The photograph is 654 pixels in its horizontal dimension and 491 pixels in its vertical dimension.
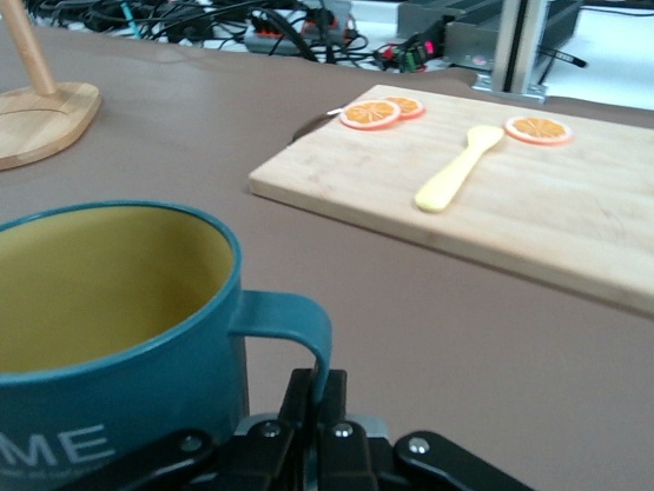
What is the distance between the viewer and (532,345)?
239 millimetres

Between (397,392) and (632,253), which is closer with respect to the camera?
(397,392)

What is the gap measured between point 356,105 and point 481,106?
12.9 centimetres

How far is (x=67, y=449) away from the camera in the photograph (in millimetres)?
101

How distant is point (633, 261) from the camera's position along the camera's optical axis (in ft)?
0.867

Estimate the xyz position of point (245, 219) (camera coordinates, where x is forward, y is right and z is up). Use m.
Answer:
(0.345, -0.060, 0.019)

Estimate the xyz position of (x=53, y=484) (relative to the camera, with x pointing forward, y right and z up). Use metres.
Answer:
(0.106, -0.062, -0.054)

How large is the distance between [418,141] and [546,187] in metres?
0.116

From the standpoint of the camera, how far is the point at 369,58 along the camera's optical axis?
0.676 meters

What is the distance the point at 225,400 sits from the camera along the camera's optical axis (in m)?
0.126

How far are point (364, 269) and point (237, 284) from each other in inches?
7.02

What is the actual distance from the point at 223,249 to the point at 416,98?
39.8 cm

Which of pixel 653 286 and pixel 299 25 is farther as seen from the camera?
pixel 299 25

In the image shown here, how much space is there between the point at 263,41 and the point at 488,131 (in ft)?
1.495

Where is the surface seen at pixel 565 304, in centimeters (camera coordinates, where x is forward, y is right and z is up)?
(26.2, 14.0, -3.5)

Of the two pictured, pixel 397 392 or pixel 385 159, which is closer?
pixel 397 392

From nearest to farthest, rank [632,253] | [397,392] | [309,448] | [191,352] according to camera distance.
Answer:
1. [191,352]
2. [309,448]
3. [397,392]
4. [632,253]

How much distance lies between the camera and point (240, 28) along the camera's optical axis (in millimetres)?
820

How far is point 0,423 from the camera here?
95mm

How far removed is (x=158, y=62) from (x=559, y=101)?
0.547 metres

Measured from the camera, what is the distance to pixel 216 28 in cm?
82.9

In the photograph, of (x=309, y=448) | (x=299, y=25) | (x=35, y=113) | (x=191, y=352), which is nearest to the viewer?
(x=191, y=352)

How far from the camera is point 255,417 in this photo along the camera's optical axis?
135mm
